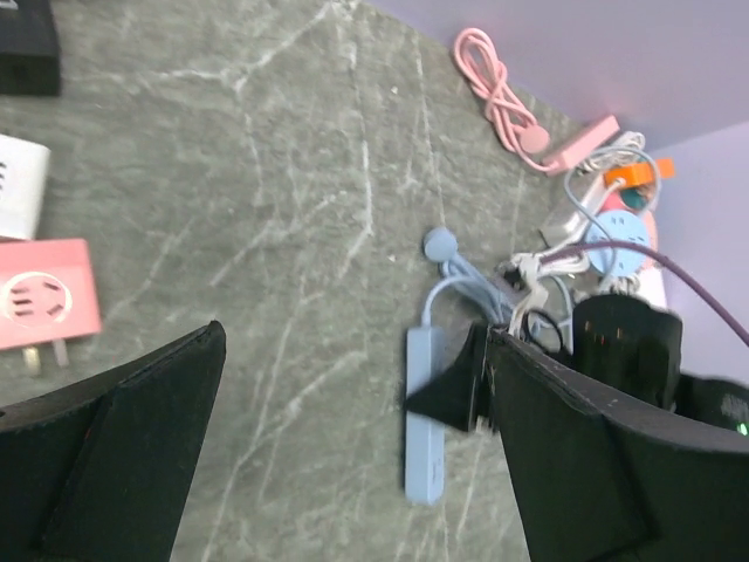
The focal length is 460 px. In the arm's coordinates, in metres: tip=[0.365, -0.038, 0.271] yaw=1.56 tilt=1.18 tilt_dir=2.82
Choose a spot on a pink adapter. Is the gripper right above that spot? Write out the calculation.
Pink adapter: at (48, 292)
Spot straight below the gripper: (164, 355)
Error right in the picture ≈ -0.080 m
Error up in the picture ≈ 0.032 m
Picture right, in the arm's axes = (cos(yaw), sin(yaw)) = (cos(1.56), sin(1.56)) = (0.011, 1.000)
Picture up, in the arm's axes = (-sin(yaw), cos(yaw)) = (-1.000, 0.011)
Move = error right × picture right + error up × picture up = -0.080 × (0.011, 1.000) + 0.032 × (-1.000, 0.011) = (-0.033, -0.080) m
Target = tip + move = (0.365, -0.038) + (-0.033, -0.080) = (0.332, -0.118) m
Distance to move = √((-0.033)² + (-0.080)²) = 0.087 m
Lined up (within 0.02 m)? 0.087 ≥ 0.02, so no
